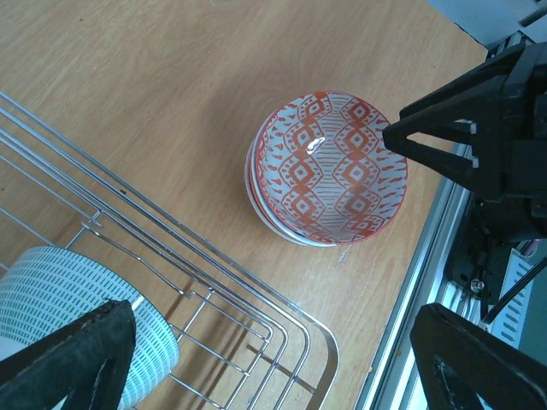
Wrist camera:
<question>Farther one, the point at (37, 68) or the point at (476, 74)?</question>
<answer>point at (37, 68)</answer>
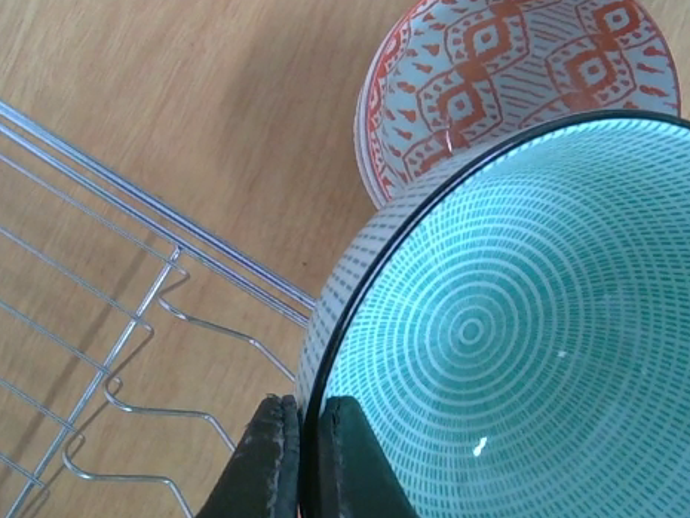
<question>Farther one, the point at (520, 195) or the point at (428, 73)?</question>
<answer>point at (428, 73)</answer>
